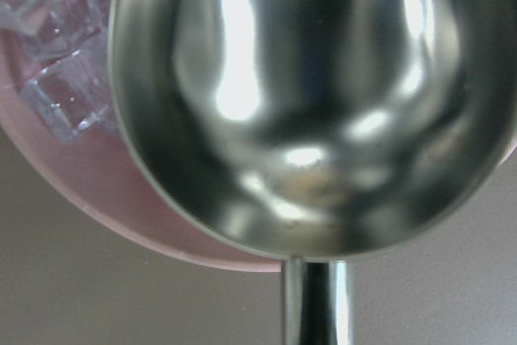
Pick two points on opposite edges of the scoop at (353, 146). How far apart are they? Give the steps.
Real span ≈ 9.5 cm
Endpoints: (129, 146), (506, 146)
Apparent span = 506 − 129 = 377 px
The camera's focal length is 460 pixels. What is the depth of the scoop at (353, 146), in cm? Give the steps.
Distance = focal length × real span / apparent span = 460 × 9.5 / 377 = 11.6 cm
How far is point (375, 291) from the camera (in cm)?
28.2
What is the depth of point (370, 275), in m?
0.28
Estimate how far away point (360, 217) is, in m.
0.12
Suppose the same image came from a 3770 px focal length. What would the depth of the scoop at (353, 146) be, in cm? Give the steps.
Distance = focal length × real span / apparent span = 3770 × 9.5 / 377 = 95.0 cm
